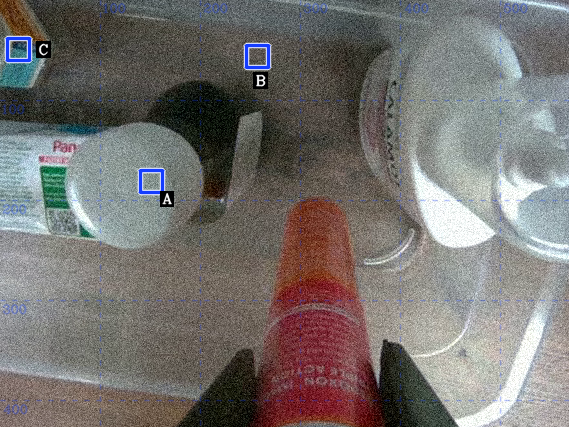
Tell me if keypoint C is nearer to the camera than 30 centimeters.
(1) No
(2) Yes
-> 2
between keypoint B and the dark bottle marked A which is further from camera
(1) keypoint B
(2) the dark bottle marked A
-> 1
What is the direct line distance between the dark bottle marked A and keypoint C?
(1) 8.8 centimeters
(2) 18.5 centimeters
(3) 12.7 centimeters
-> 3
